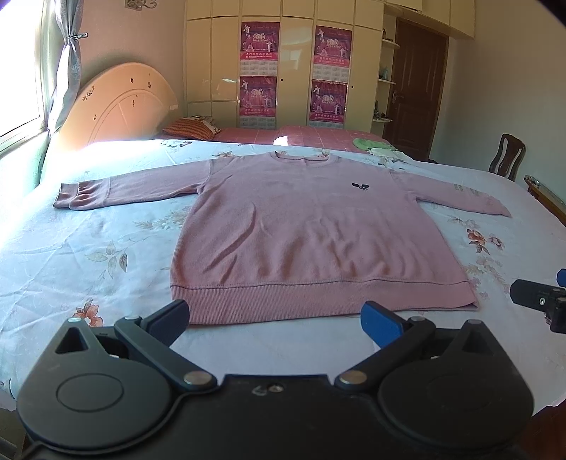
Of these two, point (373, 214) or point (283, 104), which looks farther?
point (283, 104)

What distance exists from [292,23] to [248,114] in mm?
1120

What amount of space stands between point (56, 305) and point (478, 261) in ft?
2.345

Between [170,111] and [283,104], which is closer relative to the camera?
[170,111]

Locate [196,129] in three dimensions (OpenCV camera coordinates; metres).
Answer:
(-0.613, -0.866, 1.851)

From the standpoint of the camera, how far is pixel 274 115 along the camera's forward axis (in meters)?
2.601

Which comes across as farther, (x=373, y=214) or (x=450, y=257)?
(x=373, y=214)

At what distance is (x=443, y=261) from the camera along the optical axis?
392mm

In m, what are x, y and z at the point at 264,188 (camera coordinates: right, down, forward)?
(-0.026, -0.116, 0.567)

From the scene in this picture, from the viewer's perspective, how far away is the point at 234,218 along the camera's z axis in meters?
0.465

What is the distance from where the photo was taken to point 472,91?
213.1cm

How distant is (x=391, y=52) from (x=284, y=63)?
4.627 ft

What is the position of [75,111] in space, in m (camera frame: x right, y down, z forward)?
(-0.929, -0.603, 0.847)

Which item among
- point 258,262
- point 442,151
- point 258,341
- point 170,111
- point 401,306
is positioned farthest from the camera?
point 442,151

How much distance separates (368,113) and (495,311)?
2823mm

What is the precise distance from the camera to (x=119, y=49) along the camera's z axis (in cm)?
110.9

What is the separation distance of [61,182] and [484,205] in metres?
1.169

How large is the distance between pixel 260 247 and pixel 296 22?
8.866ft

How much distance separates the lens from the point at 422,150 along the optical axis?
319.5 centimetres

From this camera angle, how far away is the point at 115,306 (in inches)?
11.51

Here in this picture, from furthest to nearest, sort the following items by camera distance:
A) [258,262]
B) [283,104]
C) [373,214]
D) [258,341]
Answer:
1. [283,104]
2. [373,214]
3. [258,262]
4. [258,341]

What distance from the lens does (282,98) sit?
2.485 m

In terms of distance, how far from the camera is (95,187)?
0.545m
